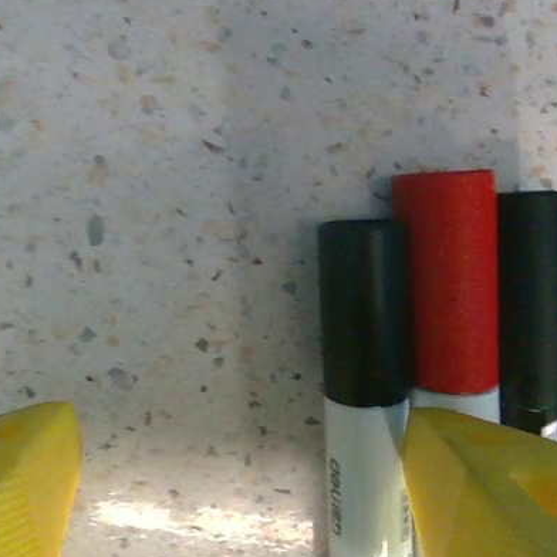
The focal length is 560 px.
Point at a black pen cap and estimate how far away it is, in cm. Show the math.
Location: (537, 297)
Endpoints: (533, 193), (540, 407)
Size in the image = √((540 - 533)² + (407 - 193)²) = 214 px
True size ≈ 3.7 cm
Distance from the camera = focal length · true size / size in the image = 560 · 3.7 / 214 = 9.7 cm
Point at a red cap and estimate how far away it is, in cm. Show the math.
Location: (449, 208)
Endpoints: (443, 172), (453, 394)
Size in the image = √((453 - 443)² + (394 - 172)²) = 222 px
True size ≈ 3.8 cm
Distance from the camera = focal length · true size / size in the image = 560 · 3.8 / 222 = 9.6 cm
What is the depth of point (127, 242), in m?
0.104
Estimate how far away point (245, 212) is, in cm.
10.5
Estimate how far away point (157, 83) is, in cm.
10.2
